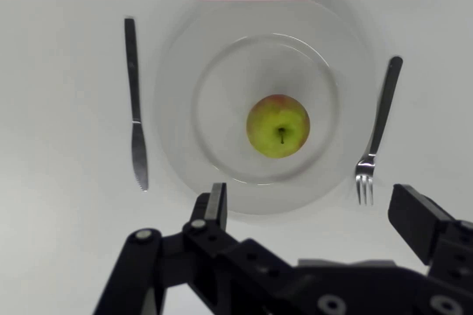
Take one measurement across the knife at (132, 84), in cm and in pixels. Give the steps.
True span ≈ 20.2 cm
Edges: (127, 18), (142, 189)
Apparent span = √((142 − 127)² + (189 − 18)²) = 172 px
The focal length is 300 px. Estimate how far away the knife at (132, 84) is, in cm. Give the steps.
Depth = focal length × true span ÷ apparent span = 300 × 20.2 ÷ 172 = 35.2 cm
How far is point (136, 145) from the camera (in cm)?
36.8
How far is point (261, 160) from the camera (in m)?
0.382
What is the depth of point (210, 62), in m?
0.340
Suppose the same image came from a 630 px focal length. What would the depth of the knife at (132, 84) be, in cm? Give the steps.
Depth = focal length × true span ÷ apparent span = 630 × 20.2 ÷ 172 = 74.0 cm
